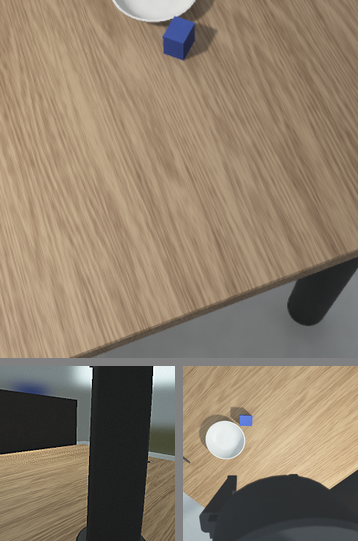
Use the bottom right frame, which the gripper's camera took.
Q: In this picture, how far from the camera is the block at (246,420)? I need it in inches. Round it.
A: about 15 inches
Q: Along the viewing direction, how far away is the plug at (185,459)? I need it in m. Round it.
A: about 0.40 meters
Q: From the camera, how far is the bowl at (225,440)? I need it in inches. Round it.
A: about 16 inches
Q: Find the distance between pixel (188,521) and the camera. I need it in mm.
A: about 1384 millimeters
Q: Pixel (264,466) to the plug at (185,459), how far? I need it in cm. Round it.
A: about 28 centimeters
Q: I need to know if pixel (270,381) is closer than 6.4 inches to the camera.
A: no
